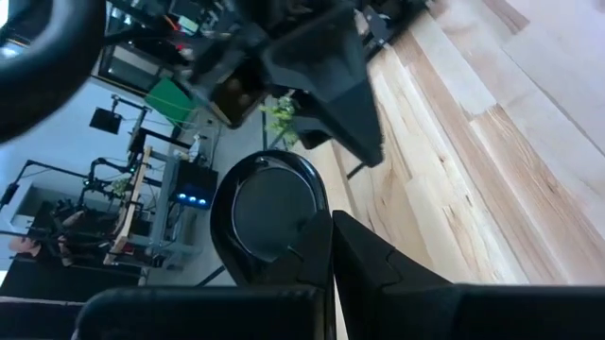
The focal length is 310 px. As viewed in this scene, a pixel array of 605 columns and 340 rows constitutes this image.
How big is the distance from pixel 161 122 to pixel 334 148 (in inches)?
159.79

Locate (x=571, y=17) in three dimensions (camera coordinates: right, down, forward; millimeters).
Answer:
(333, -194, 378)

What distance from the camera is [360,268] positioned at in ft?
0.230

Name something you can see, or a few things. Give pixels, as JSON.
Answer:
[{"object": "round plate", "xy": [269, 212]}]

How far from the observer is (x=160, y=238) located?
3.458 m

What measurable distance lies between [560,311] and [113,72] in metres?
4.710

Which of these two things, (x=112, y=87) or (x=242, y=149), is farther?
(x=112, y=87)

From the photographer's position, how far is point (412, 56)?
1.924 ft

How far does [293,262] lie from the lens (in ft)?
0.222

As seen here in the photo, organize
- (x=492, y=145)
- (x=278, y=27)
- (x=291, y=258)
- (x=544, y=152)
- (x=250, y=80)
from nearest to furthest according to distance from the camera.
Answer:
(x=291, y=258)
(x=278, y=27)
(x=250, y=80)
(x=544, y=152)
(x=492, y=145)

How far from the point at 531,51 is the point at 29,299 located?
4632 millimetres

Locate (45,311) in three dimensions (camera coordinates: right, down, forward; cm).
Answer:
(-284.3, 152.1, 333.0)

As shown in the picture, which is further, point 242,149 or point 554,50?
point 242,149

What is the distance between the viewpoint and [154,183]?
144.59 inches

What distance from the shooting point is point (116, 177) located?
143.01 inches

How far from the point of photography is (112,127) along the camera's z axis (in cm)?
385.6

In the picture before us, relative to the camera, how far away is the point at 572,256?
1.003ft

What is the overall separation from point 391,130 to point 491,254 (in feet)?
0.903
